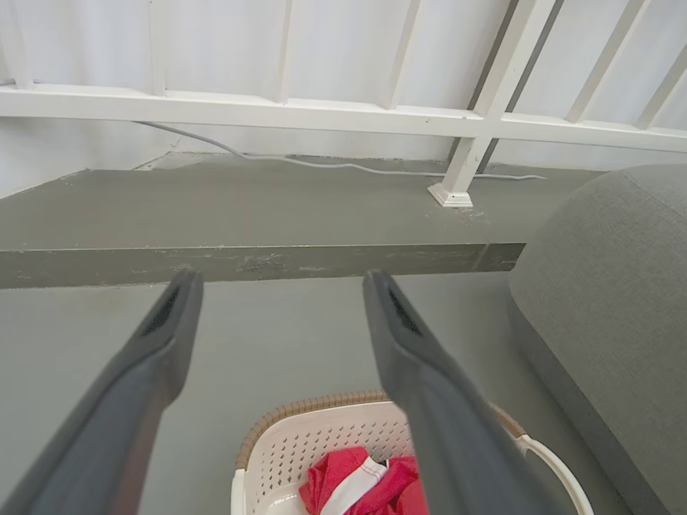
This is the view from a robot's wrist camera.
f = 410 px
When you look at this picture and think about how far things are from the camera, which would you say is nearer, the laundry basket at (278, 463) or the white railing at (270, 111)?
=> The laundry basket is nearer.
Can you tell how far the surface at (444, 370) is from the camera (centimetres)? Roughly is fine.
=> 8 centimetres from the camera.
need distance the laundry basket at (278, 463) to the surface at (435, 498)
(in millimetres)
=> The distance is about 385 millimetres.
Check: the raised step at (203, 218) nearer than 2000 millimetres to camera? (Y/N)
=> Y
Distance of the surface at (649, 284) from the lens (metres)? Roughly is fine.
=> Looks like 0.47 metres.
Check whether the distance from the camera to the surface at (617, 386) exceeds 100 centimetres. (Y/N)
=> N
